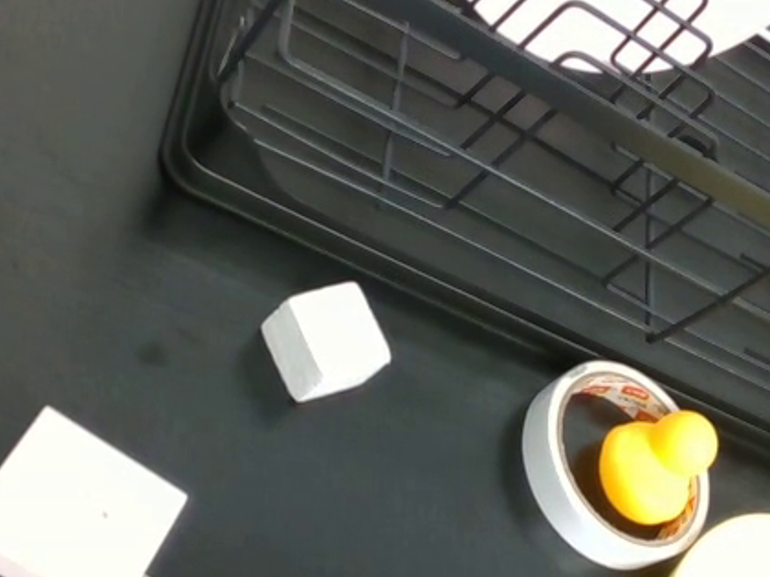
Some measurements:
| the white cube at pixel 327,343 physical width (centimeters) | 4.3 |
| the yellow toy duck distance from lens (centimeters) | 49.1 |
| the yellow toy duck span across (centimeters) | 5.0 |
